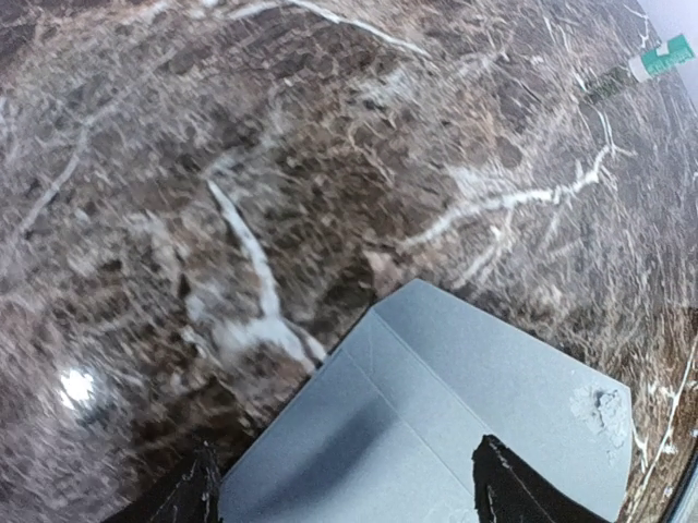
1. Determine the distance from the surface at (309, 359) to the surface at (526, 397). (Unit: m) Format: JSON
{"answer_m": 0.097}
2. Looking at this photo, is the surface at (526, 397) or the surface at (356, 435) farther from where the picture was taken? Format: JSON
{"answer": "surface at (526, 397)"}
3. Estimate depth: the surface at (401, 289). (Unit: m) Format: JSON
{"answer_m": 0.123}
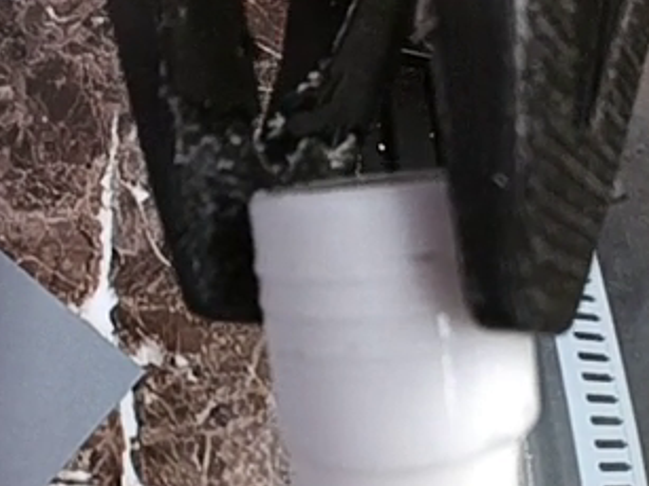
4. Determine the distance from the surface at (77, 49) to the white cap seen at (387, 337). (Unit: m) Format: JSON
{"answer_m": 0.331}
5. Looking at this photo, is the white cap seen at (387, 337) or the surface at (309, 157) farther from where the picture was taken? Format: JSON
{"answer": "surface at (309, 157)"}
6. Estimate depth: the surface at (41, 210). (Unit: m) Format: JSON
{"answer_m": 0.285}
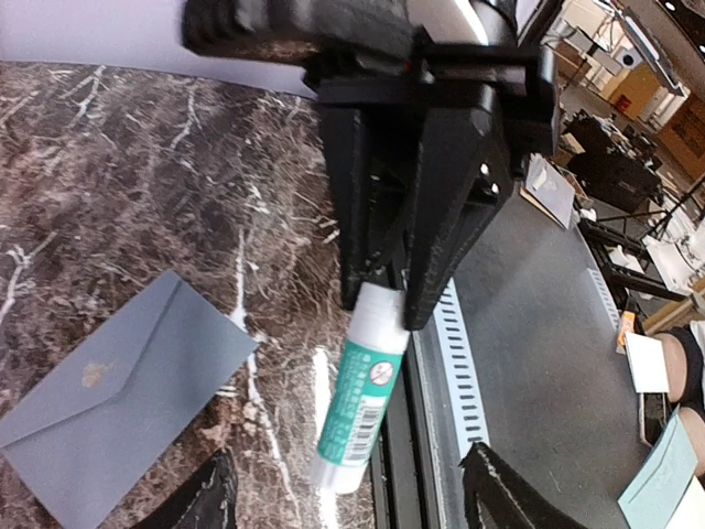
7. Determine the distance from the surface at (485, 244) to the envelope seen at (122, 409). (Unit: m) Format: JSON
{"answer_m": 0.468}
8. Looking at this photo, is the surface at (498, 354) or the envelope seen at (122, 409) farther from where the picture was taken? Format: JSON
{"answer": "surface at (498, 354)"}
9. Estimate depth: the surface at (625, 50). (Unit: m) Format: JSON
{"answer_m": 0.516}
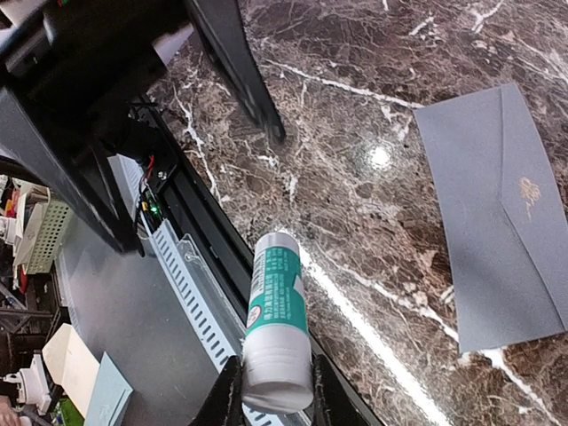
10. Determine the distance from the surface at (161, 266) to the glue stick seen at (277, 303). (Unit: m) Format: JSON
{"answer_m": 0.343}
11. Looking at this photo, is the glue stick seen at (277, 303) or the surface at (161, 266) farther from where the picture was taken? Format: JSON
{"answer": "surface at (161, 266)"}
12. Estimate depth: the surface at (176, 288). (Unit: m) Format: JSON
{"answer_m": 0.381}
